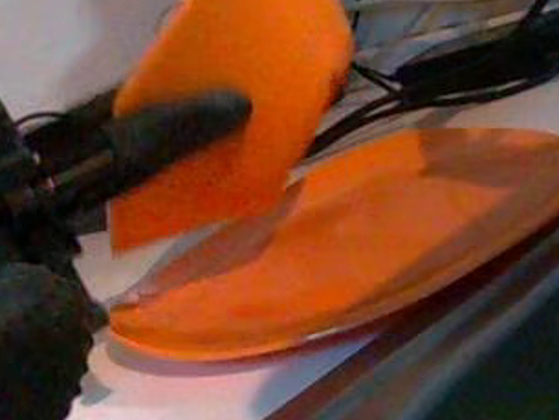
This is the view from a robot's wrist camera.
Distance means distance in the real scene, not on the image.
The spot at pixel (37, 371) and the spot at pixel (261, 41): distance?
~224 mm
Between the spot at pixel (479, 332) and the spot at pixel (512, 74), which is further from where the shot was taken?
The spot at pixel (512, 74) is further.
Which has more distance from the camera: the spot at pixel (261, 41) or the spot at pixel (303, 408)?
The spot at pixel (261, 41) is further.
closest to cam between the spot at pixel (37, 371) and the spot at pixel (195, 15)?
That's the spot at pixel (37, 371).
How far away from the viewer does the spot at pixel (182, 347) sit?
Somewhere near 288 mm.
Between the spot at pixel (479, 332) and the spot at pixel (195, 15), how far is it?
Around 148 mm, point to point.
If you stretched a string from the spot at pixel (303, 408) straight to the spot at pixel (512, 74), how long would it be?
It's about 359 mm.
